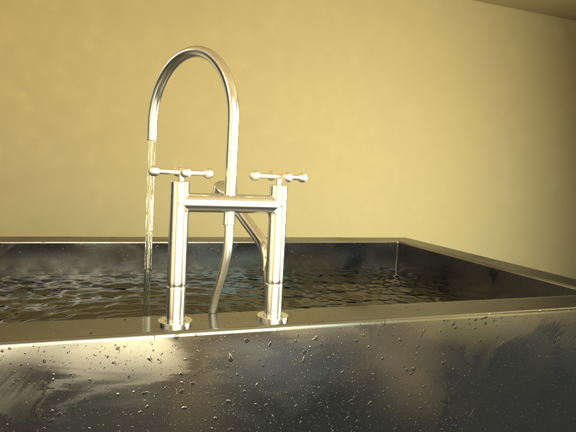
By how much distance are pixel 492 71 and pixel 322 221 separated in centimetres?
224

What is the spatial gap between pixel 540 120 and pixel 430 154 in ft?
4.42

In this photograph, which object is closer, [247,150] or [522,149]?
[247,150]

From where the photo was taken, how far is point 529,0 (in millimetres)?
4813

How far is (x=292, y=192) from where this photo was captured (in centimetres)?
444

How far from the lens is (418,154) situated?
15.9 ft

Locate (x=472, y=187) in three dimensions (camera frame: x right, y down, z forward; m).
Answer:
(1.77, -0.28, 5.08)

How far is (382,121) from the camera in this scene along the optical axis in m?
4.68

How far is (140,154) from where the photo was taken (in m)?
4.00

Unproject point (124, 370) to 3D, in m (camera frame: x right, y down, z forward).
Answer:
(-0.24, 0.23, 0.78)

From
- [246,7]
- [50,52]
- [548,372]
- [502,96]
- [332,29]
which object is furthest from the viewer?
[502,96]

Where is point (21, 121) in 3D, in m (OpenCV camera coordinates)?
(-1.85, -0.65, 3.70)

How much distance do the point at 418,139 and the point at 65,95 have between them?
296 cm

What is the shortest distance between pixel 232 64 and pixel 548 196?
11.5ft

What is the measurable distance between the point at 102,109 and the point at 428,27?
291 cm

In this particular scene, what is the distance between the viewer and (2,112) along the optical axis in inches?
144

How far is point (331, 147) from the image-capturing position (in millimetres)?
4530

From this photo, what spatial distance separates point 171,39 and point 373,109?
5.87 ft

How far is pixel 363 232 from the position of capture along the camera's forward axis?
472cm

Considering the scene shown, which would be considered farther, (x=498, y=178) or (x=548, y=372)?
(x=498, y=178)

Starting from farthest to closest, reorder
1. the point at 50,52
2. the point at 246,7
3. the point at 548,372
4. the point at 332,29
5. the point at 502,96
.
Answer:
the point at 502,96, the point at 332,29, the point at 246,7, the point at 50,52, the point at 548,372

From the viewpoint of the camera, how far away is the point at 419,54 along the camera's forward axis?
4.74m

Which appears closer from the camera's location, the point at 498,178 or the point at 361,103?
the point at 361,103
